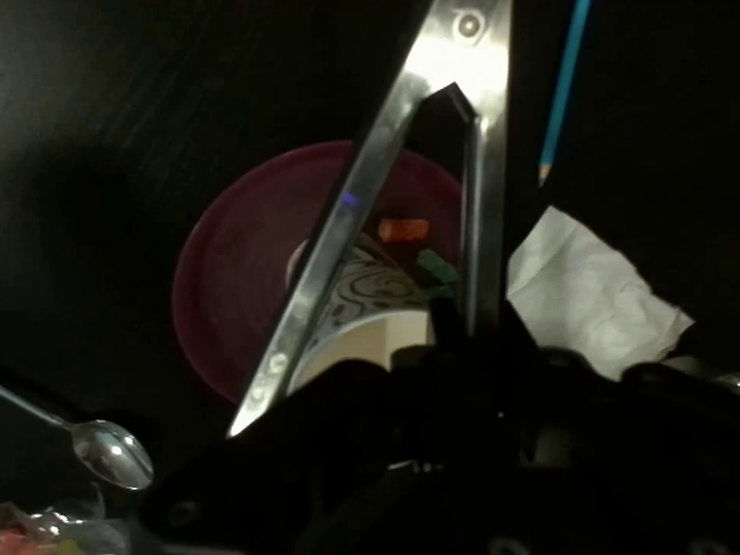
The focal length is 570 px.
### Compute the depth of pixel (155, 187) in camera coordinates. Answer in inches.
11.3 in

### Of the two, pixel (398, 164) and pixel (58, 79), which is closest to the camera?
pixel (58, 79)

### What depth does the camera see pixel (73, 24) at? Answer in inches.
9.7 in

